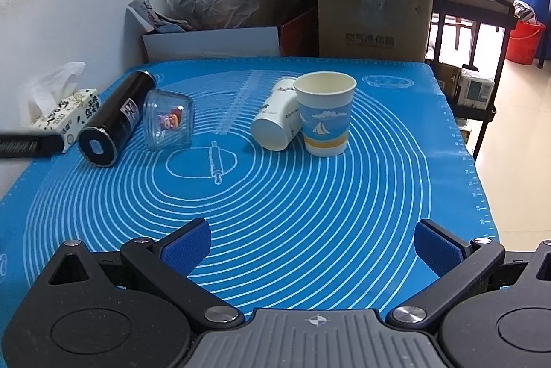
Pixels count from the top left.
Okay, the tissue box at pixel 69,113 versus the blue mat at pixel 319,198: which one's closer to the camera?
The blue mat.
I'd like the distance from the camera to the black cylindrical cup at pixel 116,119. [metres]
0.379 metres.
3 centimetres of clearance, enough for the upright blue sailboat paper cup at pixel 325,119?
No.
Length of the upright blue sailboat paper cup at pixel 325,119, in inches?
4.1 inches.
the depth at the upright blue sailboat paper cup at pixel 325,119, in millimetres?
355 millimetres.
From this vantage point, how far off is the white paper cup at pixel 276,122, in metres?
0.367 metres.
